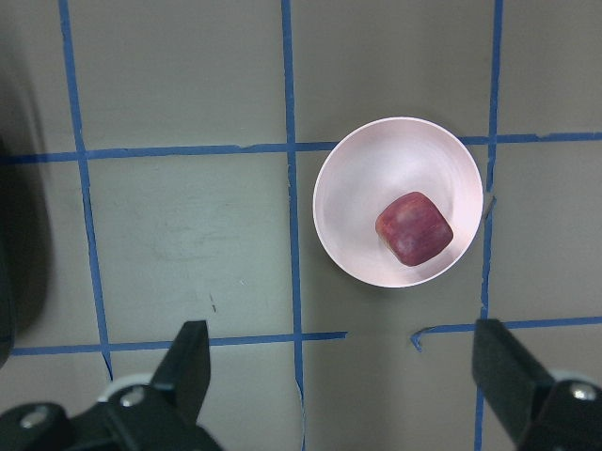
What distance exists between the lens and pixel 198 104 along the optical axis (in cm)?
49.5

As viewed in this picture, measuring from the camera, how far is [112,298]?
0.530 metres

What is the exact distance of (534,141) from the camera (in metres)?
0.524

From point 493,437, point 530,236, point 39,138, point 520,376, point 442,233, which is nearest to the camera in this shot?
point 520,376

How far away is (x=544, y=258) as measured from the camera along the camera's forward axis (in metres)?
0.551

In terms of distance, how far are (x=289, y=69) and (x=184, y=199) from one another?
7.50 inches

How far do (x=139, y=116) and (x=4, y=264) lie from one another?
219mm

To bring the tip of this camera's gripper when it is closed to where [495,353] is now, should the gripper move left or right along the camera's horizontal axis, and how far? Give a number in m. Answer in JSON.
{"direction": "right", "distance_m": 0.043}

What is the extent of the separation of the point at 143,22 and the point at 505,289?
0.530 m

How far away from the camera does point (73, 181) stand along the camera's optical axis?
0.502 metres

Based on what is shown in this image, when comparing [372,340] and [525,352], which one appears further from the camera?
[372,340]

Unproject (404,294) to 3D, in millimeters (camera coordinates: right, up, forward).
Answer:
(120, -88, 549)

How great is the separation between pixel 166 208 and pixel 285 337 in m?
0.215

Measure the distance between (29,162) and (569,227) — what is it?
25.42 inches

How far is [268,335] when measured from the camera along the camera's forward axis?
550mm

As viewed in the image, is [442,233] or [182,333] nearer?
[182,333]

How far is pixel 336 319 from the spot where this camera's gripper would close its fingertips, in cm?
40.0

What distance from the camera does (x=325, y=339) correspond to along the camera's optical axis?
1.819 feet

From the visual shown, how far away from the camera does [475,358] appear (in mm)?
144

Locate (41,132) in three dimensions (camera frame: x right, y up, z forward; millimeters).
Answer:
(-298, 103, 490)

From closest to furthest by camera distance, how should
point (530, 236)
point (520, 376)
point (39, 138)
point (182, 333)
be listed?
point (520, 376), point (182, 333), point (39, 138), point (530, 236)

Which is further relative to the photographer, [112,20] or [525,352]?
[112,20]

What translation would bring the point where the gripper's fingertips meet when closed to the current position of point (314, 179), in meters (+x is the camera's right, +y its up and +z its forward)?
(-0.005, 0.090, 0.358)

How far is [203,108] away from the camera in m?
0.496

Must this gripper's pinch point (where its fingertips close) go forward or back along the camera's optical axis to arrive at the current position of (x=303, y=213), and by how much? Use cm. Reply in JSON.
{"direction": "forward", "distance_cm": 36.5}

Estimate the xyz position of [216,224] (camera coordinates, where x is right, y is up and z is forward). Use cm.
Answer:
(-10.9, 0.0, 52.0)

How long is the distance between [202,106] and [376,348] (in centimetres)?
36.2
